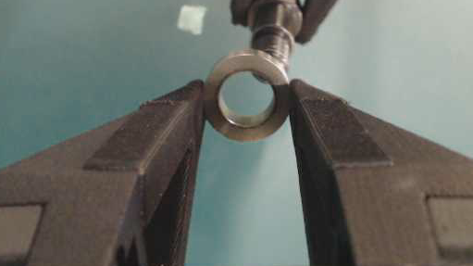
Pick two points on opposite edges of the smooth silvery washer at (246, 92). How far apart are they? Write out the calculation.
Real size ≈ 2.5 cm
Edges: (246, 49), (246, 140)
Size in the image = 140 - 49 = 91 px
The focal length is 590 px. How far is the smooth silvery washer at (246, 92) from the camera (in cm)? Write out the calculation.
Distance from the camera = focal length * real size / size in the image = 590 * 2.5 / 91 = 16.2 cm
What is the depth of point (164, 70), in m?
0.233
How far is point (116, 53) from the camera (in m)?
0.230
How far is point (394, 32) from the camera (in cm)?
28.4
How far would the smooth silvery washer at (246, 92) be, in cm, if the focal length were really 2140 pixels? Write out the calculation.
Distance from the camera = focal length * real size / size in the image = 2140 * 2.5 / 91 = 58.8 cm
